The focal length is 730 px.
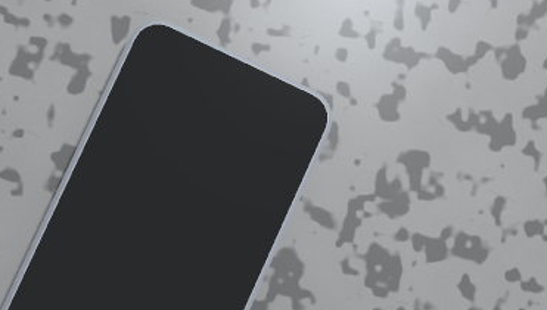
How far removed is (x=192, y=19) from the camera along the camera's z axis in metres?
0.245

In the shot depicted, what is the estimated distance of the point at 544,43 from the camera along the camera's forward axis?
269 mm

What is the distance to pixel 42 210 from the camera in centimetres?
22.9

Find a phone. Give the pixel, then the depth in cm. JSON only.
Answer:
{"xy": [159, 254], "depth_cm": 22.7}

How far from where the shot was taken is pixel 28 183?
0.229 metres

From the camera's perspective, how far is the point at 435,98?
0.852 feet

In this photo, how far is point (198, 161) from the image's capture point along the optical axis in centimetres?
23.3
